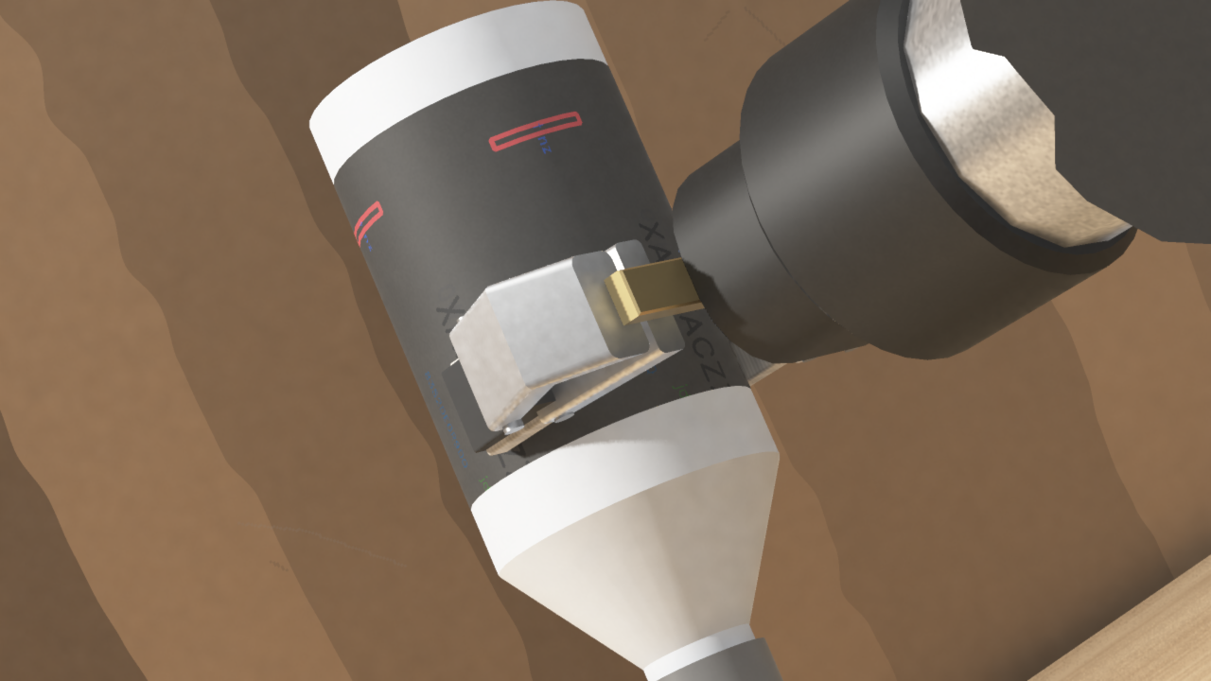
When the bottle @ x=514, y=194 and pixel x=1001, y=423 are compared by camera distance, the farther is pixel x=1001, y=423.
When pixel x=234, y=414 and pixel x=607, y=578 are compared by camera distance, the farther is pixel x=234, y=414.
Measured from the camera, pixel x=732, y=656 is 0.765 metres away.
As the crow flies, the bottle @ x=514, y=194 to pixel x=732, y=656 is 0.113 metres.
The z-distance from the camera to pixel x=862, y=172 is 0.677 metres.
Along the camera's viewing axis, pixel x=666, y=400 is 0.759 metres out.
